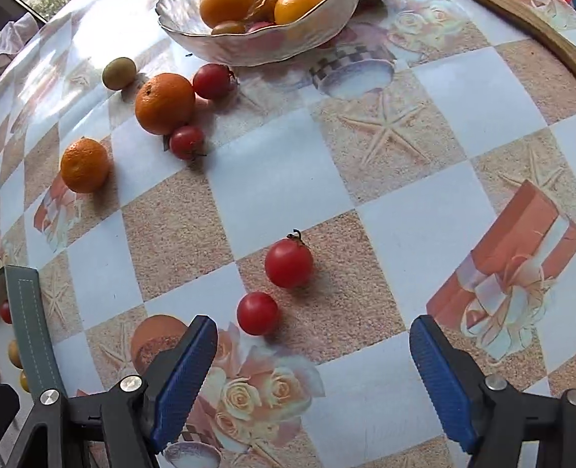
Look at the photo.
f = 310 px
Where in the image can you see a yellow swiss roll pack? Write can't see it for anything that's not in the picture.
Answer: can't see it
Point to a green fruit, then give the depth in cm. Write can't see it for anything that's not in the picture.
Answer: (118, 73), 18.3 cm
